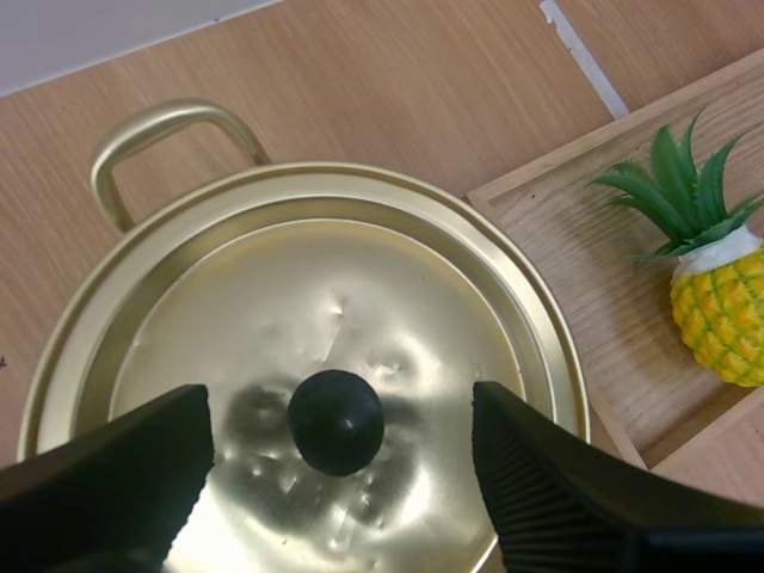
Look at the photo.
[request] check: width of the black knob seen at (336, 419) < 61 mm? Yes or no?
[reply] yes
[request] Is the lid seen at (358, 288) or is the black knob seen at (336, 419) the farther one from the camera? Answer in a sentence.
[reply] Of the lid seen at (358, 288) and the black knob seen at (336, 419), the one with the larger depth is the lid.
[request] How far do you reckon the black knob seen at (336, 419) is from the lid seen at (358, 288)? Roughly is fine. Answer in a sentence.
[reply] distance from the black knob seen at (336, 419) to the lid seen at (358, 288) is roughly 51 mm
